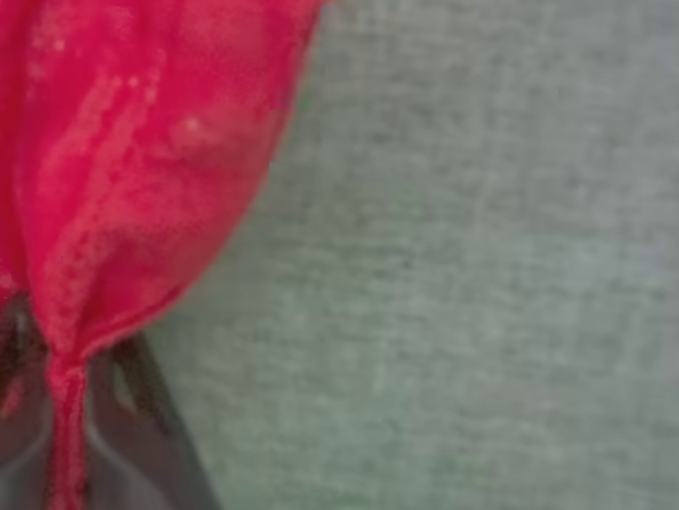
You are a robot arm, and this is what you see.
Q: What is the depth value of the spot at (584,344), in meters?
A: 0.111 meters
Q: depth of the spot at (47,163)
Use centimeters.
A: 8.5 centimeters
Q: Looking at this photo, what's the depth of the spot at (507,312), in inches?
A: 4.3 inches
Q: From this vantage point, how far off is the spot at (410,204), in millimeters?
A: 103 millimeters
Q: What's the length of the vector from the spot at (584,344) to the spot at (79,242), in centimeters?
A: 6.4 centimeters
